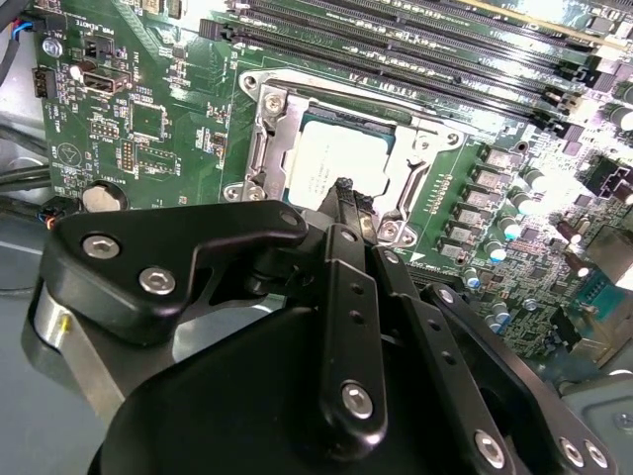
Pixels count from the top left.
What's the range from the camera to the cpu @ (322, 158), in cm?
17.9 cm.

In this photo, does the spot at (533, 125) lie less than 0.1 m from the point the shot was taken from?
No.

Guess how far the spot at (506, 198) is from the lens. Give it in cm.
19.1 cm.

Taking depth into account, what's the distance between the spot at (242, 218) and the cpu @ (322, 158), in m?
0.086 m.

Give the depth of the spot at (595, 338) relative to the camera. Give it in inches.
8.0 in.

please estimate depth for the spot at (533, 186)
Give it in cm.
17.9 cm.

